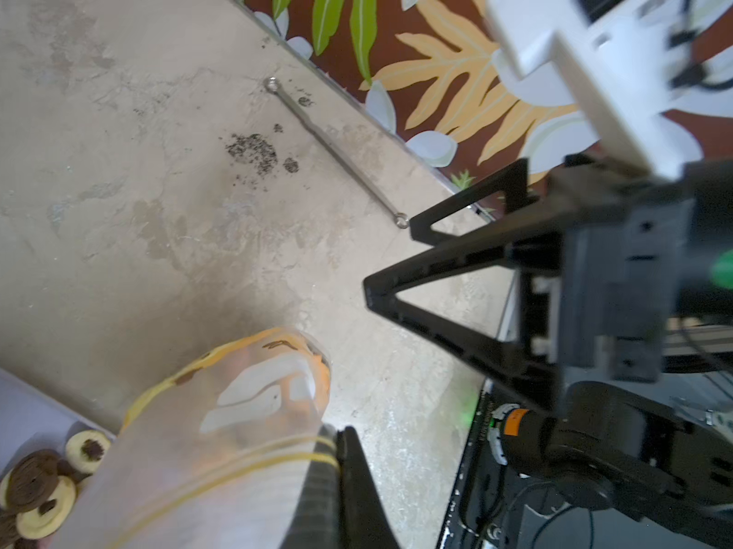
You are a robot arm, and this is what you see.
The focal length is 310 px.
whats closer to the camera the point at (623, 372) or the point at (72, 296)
The point at (623, 372)

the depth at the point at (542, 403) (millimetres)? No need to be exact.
111 mm

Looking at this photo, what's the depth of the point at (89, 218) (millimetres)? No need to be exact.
250 mm

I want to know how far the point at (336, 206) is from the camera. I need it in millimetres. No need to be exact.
369 mm

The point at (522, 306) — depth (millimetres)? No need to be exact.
108 mm

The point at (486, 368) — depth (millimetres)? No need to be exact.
122 mm

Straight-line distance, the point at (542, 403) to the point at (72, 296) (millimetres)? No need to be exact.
326 mm

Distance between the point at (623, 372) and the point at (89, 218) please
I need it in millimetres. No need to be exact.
369 mm

